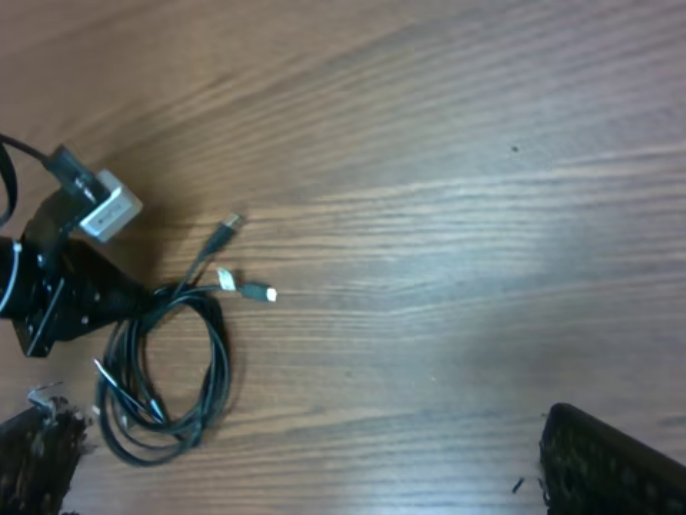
**Estimate how far from the lens the spot at pixel column 177, row 245 is. (in centimeters)**
40.8

**Estimate the true distance between the spot at pixel column 173, row 334 and the spot at pixel column 177, row 245. (in centimeters)**
7.9

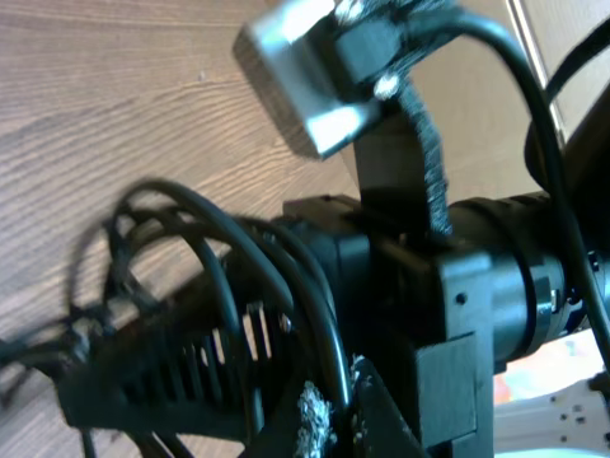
**Estimate how far from the lens the spot at pixel column 158, row 172 is. (in centimeters)**
49.0

**Estimate the true distance between the spot at pixel column 498, row 364 and the spot at pixel column 608, row 131. (in centimeters)**
8.2

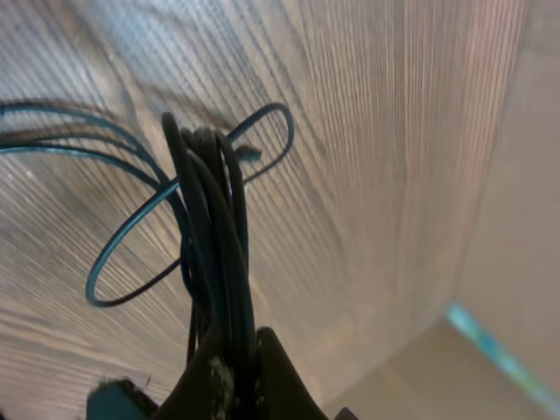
**Estimate how far from the lens the spot at pixel column 292, row 35 is. (in centimeters)**
26.8

**Estimate the true distance between the spot at pixel column 292, row 35 and the spot at pixel column 442, row 256. (in centimeters)**
56.5

